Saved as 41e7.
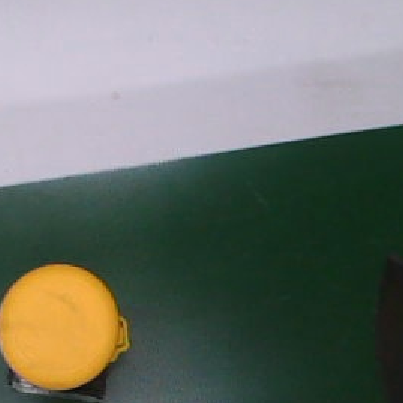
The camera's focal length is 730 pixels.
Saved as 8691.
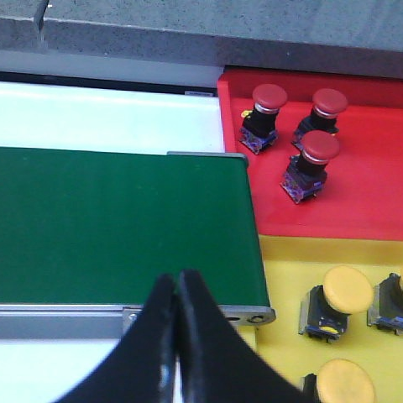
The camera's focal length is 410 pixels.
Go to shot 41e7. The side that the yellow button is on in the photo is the left.
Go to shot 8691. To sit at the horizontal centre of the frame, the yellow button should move left.
